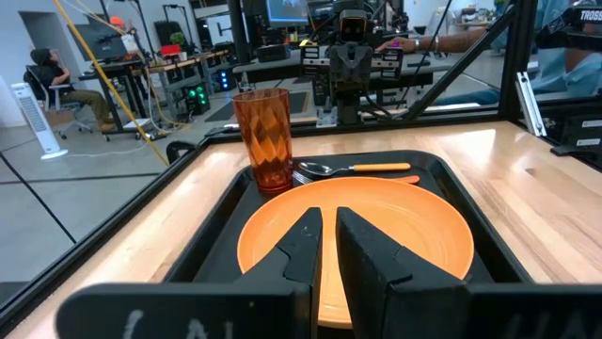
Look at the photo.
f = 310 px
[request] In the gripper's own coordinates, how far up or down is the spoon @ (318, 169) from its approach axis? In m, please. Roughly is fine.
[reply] For the arm to point straight at the spoon @ (318, 169), its up/down shift in the gripper frame is 0.12 metres down.
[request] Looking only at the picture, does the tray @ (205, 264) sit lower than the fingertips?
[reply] Yes.
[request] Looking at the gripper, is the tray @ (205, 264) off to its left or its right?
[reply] The tray @ (205, 264)? left.
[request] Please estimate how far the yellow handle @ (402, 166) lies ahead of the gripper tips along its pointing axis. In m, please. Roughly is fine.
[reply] Approximately 0.39 metres.
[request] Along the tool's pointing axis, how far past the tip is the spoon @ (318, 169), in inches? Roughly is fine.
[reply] Approximately 16 inches.
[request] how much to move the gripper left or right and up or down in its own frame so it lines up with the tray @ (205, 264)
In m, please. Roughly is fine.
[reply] The in-plane displacement from the gripper axis to the tray @ (205, 264) amounts to 0.13 metres to the left and 0.17 metres down.
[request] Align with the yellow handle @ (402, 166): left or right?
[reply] Right!
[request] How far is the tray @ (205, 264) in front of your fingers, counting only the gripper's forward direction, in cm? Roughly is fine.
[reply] The tray @ (205, 264): 21 centimetres.
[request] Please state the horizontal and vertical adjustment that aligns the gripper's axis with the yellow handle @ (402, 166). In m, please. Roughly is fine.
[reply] Go 0.16 metres to the right and 0.11 metres down.
